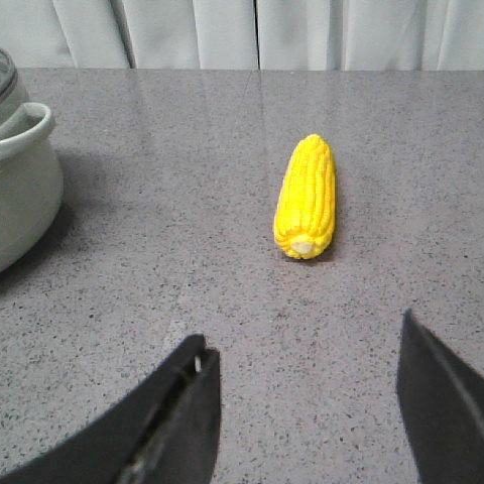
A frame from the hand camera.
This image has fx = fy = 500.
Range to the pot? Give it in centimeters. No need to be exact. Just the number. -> 38
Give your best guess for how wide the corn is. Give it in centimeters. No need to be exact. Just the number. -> 5
